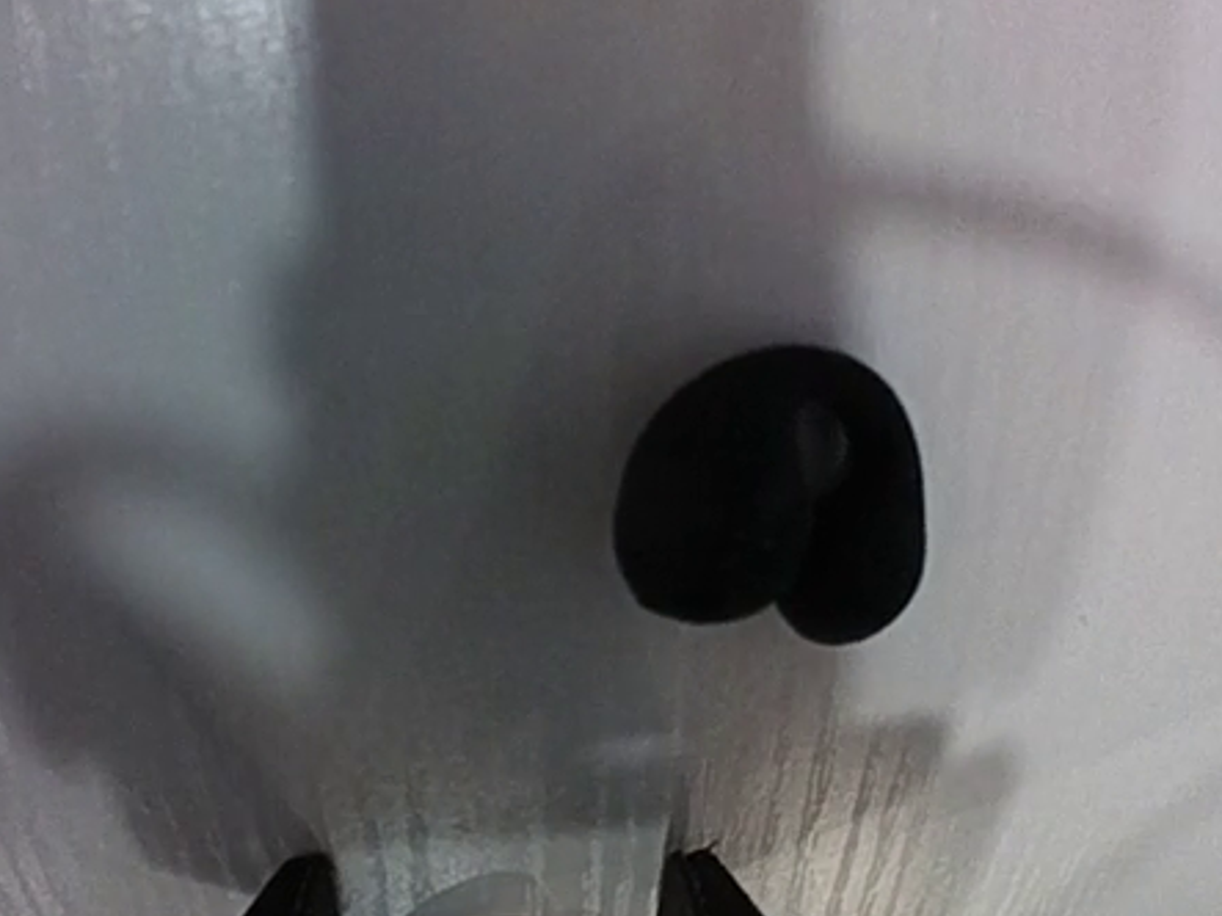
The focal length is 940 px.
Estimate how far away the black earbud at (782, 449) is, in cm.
7.4
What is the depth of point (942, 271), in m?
0.070
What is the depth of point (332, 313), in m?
0.068
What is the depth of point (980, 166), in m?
0.067
